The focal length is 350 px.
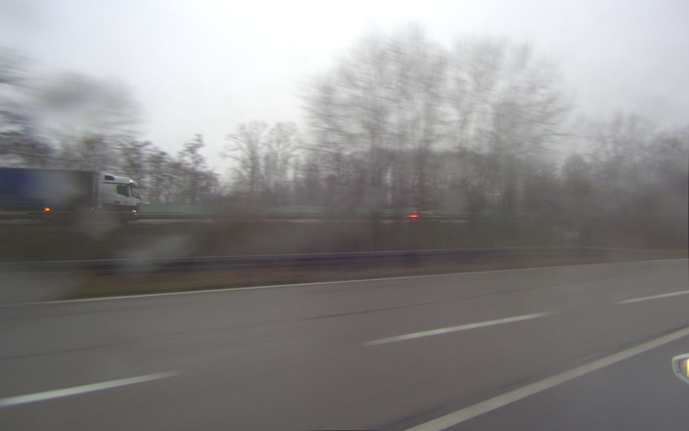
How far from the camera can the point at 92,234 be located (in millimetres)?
19335

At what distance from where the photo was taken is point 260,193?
21.0m

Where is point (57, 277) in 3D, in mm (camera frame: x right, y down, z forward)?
(-5756, 1128, 7031)

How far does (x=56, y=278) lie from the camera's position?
6.97 metres

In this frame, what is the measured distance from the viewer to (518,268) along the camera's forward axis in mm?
10912

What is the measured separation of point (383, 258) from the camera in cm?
1033

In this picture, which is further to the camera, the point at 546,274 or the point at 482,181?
the point at 482,181

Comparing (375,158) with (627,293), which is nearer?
(627,293)

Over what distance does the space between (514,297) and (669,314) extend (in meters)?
2.30

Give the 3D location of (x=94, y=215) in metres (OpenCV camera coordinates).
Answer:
(-14.07, -0.14, 19.66)

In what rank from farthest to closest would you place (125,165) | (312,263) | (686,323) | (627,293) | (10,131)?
(125,165)
(10,131)
(312,263)
(627,293)
(686,323)

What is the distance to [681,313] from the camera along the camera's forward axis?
19.0ft

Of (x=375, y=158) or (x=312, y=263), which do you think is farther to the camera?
(x=375, y=158)

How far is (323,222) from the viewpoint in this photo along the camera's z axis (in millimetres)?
28201

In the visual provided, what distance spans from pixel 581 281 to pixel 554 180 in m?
16.9

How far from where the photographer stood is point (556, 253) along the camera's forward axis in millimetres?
14526

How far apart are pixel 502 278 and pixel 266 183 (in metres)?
14.2

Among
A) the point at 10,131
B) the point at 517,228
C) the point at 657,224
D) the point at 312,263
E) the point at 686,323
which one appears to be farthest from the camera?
the point at 657,224

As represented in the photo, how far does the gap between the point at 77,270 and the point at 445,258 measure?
981cm

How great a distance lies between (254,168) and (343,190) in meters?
6.13

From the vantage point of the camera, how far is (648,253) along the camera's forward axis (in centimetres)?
1584

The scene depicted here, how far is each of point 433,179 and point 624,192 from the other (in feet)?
44.8

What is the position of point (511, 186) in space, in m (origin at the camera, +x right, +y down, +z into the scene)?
(11.34, -2.08, 24.31)
